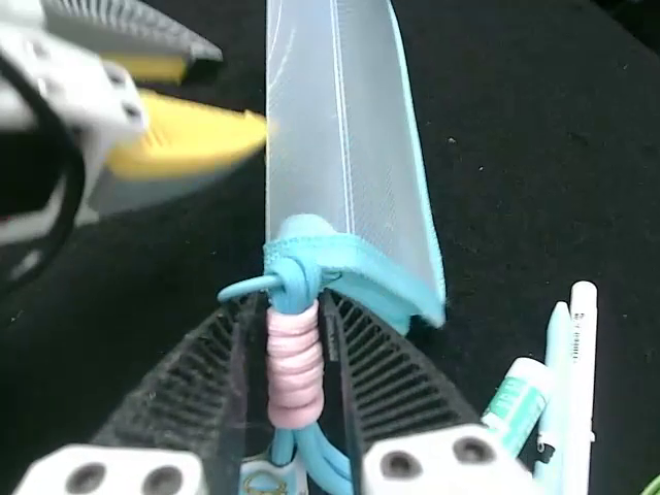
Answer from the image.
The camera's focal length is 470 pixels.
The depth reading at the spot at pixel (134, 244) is 22 cm.
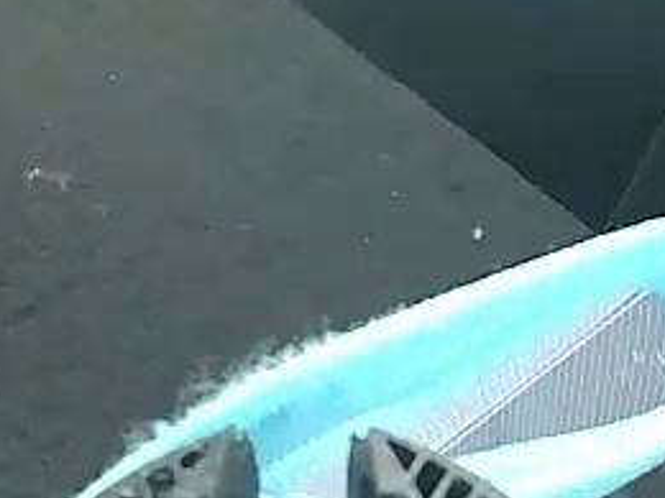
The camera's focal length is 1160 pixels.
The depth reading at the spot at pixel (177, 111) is 49 cm.
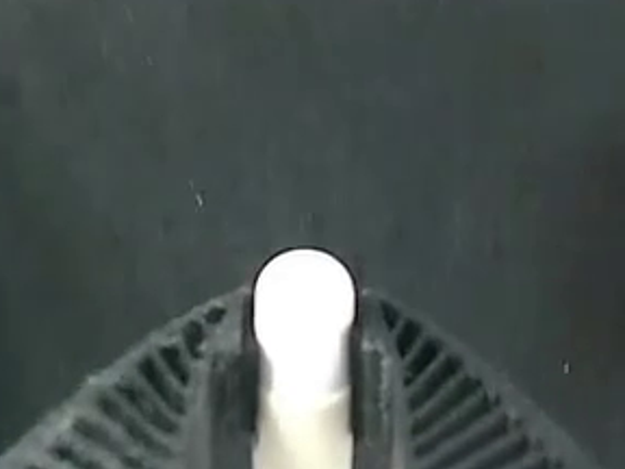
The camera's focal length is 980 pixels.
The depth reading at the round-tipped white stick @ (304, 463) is 13 cm.
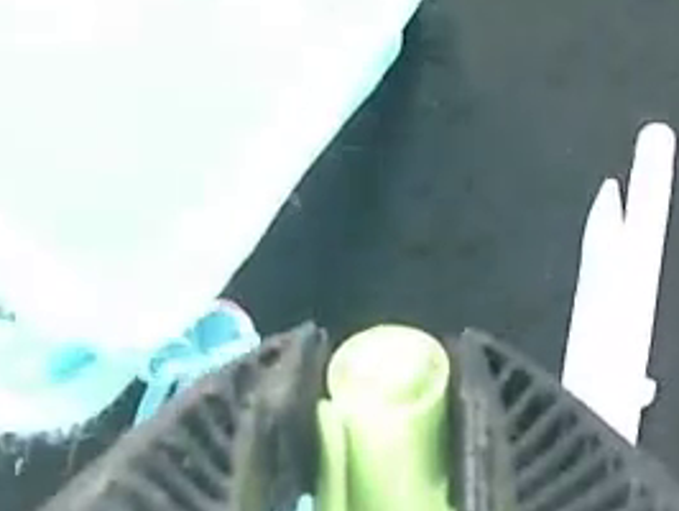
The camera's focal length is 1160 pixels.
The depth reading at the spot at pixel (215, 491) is 11 cm.
